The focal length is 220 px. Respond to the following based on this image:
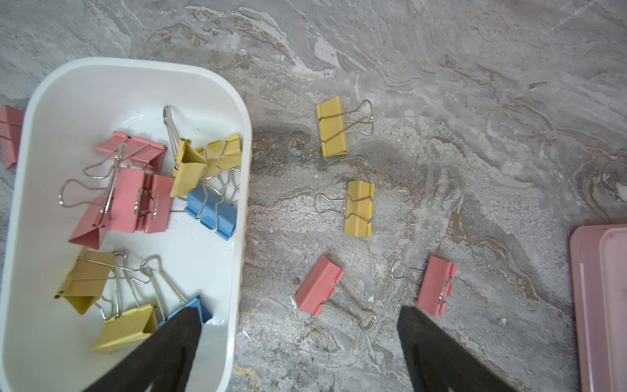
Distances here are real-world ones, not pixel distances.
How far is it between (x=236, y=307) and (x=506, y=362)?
287 millimetres

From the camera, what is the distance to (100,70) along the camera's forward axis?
16.8 cm

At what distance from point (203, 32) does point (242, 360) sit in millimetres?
318

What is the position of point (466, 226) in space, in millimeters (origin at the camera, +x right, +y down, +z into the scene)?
(177, 34, 234)

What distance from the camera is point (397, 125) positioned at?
23.6 cm

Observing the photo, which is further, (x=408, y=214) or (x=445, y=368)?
(x=408, y=214)

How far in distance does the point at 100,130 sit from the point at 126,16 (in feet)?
0.40

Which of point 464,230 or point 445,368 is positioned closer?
point 445,368

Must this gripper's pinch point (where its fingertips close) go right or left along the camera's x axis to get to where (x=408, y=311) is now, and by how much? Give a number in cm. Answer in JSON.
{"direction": "right", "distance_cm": 4.7}

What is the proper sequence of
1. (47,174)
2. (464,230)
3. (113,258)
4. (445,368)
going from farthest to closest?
(464,230) → (113,258) → (47,174) → (445,368)

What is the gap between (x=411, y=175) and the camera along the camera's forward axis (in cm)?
23.4

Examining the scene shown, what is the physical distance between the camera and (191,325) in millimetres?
86

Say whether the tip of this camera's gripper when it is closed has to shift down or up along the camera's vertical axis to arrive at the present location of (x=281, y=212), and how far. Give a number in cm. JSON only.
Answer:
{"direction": "up", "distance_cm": 3.2}

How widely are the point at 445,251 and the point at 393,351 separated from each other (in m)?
0.11

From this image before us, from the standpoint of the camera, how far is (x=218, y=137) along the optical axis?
225 millimetres

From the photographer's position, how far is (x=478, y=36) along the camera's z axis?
0.801ft

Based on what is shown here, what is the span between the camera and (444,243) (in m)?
0.23

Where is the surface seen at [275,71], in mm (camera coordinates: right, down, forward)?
(-27, -121, 233)

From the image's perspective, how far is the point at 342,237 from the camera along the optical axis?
8.99 inches

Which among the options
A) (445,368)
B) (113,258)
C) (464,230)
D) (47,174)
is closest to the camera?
(445,368)

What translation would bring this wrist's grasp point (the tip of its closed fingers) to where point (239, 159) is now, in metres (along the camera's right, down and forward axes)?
(-0.059, -0.081, 0.114)

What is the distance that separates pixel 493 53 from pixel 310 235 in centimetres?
27.8

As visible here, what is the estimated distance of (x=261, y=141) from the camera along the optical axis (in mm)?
229

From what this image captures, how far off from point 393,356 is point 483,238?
15.0 cm

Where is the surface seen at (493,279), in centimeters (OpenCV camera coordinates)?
(20.6, 8.6, 23.3)

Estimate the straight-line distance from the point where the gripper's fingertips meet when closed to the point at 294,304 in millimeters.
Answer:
139
